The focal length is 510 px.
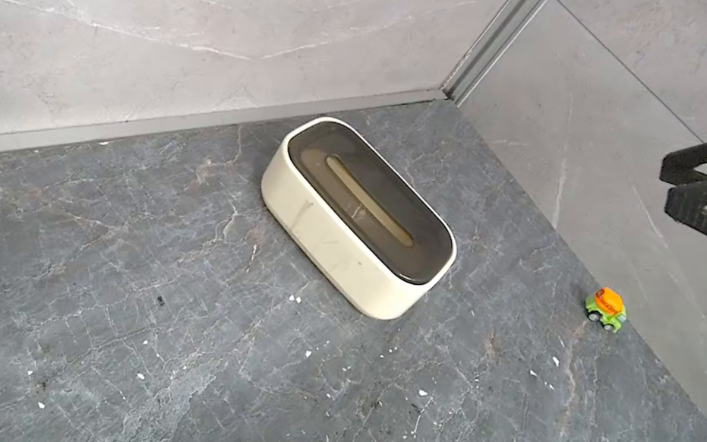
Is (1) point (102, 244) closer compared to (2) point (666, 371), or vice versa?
(1) point (102, 244)

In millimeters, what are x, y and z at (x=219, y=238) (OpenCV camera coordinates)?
(-133, 15, 484)

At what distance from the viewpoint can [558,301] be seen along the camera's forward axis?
70.8 cm

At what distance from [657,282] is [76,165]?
2.540ft

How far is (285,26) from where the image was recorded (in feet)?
1.863

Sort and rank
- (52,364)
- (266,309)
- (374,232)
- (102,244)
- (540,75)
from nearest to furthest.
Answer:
(52,364)
(102,244)
(266,309)
(374,232)
(540,75)

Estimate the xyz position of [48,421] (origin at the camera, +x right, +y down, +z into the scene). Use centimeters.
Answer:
(-21.2, 13.0, 31.9)

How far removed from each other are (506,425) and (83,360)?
1.339 feet

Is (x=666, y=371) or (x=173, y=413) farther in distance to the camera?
(x=666, y=371)

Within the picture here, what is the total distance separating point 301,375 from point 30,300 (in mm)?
232

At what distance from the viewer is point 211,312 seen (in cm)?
43.4

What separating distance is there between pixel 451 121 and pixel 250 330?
52.0 centimetres

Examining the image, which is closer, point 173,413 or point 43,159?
point 173,413

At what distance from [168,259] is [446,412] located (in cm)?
29.8

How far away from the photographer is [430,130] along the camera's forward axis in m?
0.798

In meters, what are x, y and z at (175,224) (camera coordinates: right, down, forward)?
(-0.172, 0.003, 0.466)

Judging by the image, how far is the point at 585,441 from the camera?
1.923ft

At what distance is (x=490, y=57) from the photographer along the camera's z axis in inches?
34.83

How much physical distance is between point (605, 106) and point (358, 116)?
354 millimetres

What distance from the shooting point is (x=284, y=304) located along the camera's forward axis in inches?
18.96

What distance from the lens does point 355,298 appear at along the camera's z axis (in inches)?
20.13

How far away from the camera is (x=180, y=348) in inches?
15.73

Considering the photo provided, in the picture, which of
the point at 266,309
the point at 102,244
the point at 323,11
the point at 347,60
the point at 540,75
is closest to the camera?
the point at 102,244
